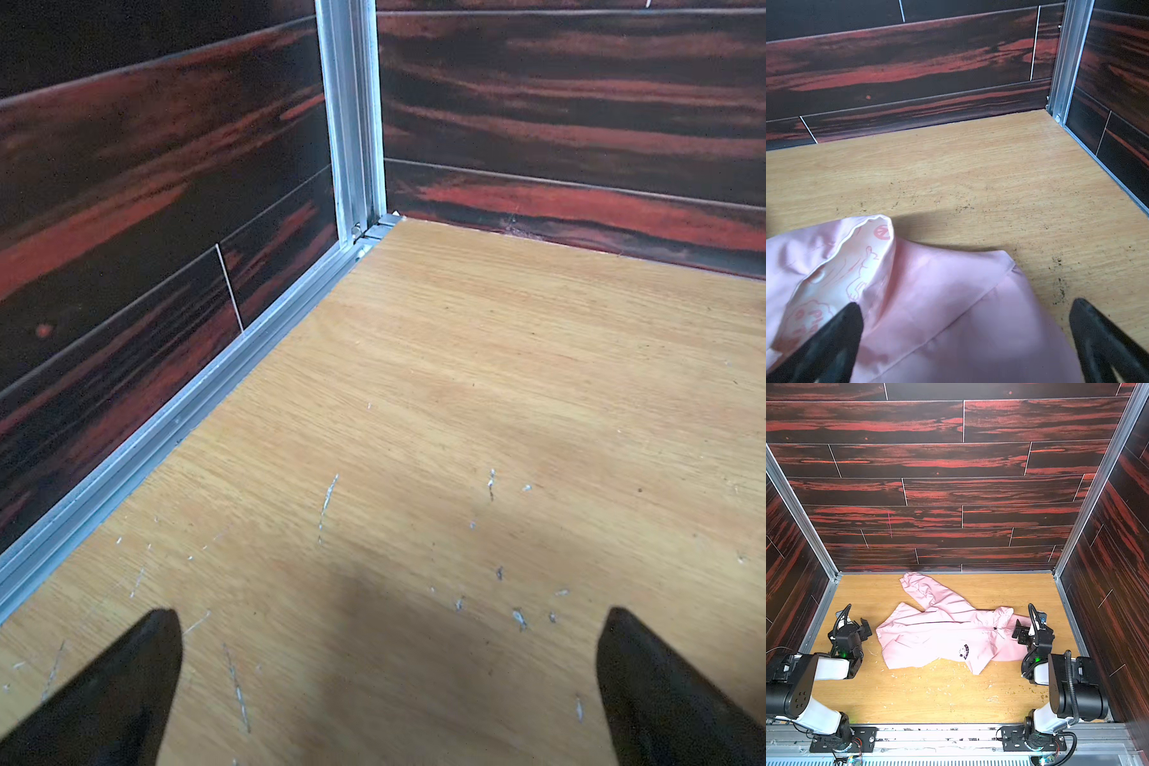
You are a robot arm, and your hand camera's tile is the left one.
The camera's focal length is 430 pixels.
Tell me the depth offset from point (51, 688) to point (108, 141). Report lengths in millimeters. Digits only.
80
How far into the scene is point (573, 504), counting from the camera? Report lengths in millimeters. Digits only.
214
What's the depth to point (329, 632)? Report lengths in millimeters. Digits only.
179
Which is more close to camera, point (765, 512) or point (157, 206)?
point (765, 512)
Could you work out the distance between point (51, 688) and point (157, 206)? Report lengths in millimeters. Digits only.
255
distance from camera to point (450, 369)? Report lengths in millimeters. Digits only.
287
